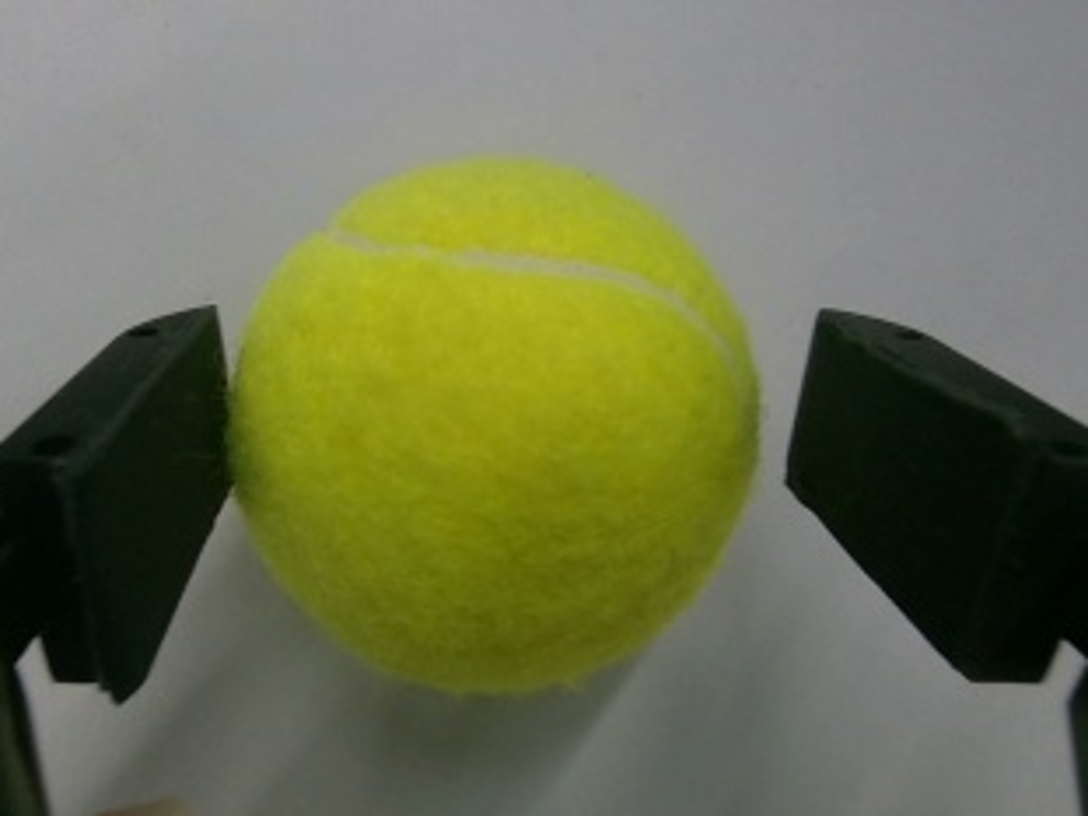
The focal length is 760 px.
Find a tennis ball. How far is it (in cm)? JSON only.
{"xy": [495, 429], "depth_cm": 6.9}
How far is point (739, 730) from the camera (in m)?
0.122
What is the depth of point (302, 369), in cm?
7.0
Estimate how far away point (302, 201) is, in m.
0.146
